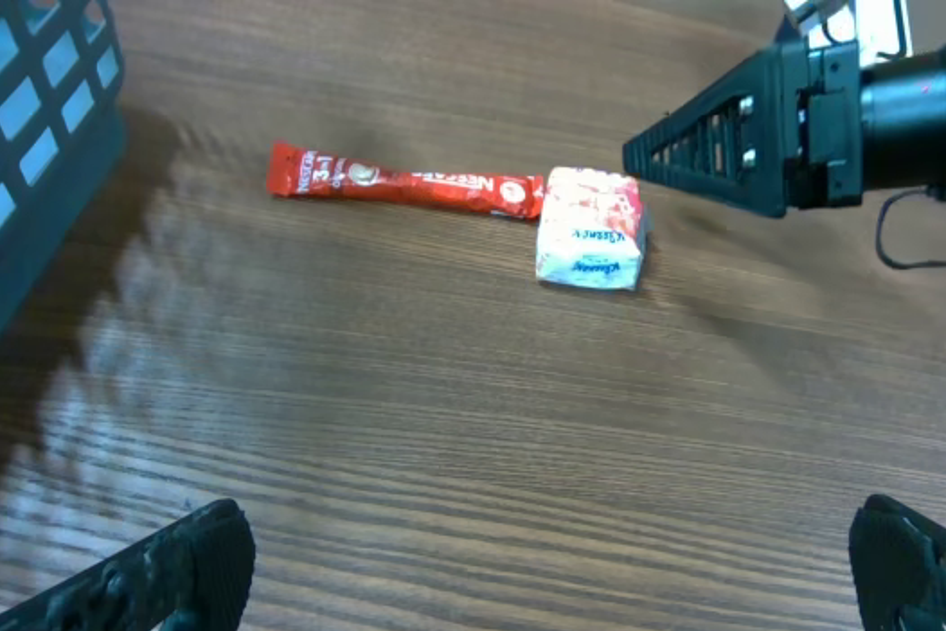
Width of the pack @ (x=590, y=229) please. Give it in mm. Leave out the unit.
59
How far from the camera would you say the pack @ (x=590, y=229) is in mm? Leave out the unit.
302
